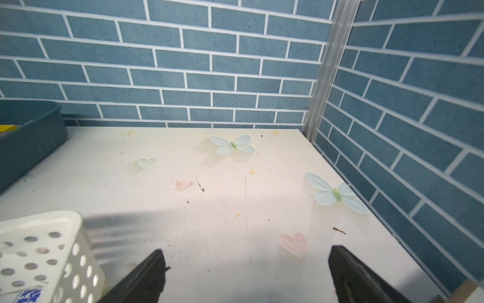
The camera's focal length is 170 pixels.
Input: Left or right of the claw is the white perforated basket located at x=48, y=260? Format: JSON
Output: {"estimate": "left"}
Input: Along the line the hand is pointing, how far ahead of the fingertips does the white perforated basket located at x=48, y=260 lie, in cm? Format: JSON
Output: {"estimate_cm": 3.2}
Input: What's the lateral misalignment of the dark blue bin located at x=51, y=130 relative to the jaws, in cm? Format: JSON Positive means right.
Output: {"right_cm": -37.0}
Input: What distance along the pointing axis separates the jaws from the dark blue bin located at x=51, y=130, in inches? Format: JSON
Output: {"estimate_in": 9.6}
